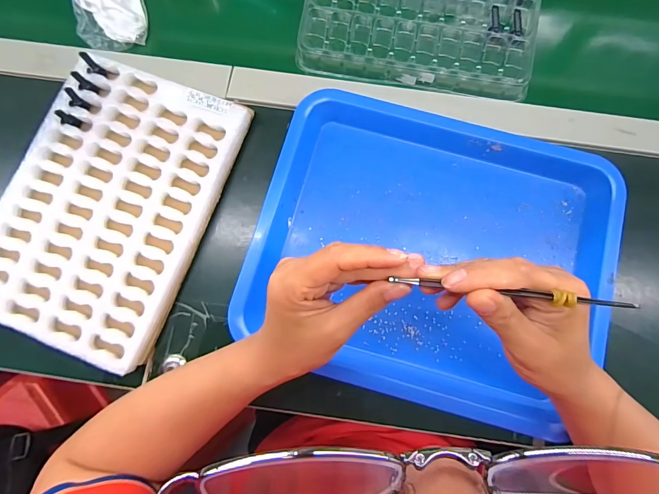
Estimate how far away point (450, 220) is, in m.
0.34
